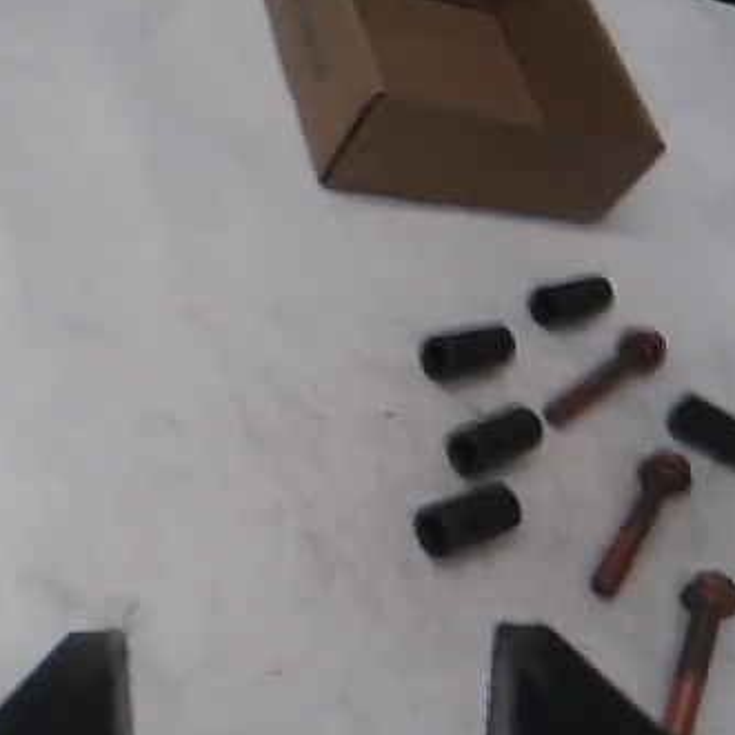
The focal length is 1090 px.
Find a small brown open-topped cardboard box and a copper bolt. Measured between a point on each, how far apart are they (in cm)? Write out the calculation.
Small brown open-topped cardboard box: pixel (456, 72), depth: about 53.5 cm
Copper bolt: pixel (662, 476), depth: about 41.5 cm
Offset across the image: about 19.9 cm
Depth offset = 53.5 - 41.5 = 12.0 cm
Distance = sqrt(offset across the image^2 + depth offset^2) = sqrt(19.9^2 + 12.0^2) = 23.2 cm
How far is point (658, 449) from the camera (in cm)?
43.6
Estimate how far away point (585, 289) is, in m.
0.452
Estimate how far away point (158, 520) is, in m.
0.321
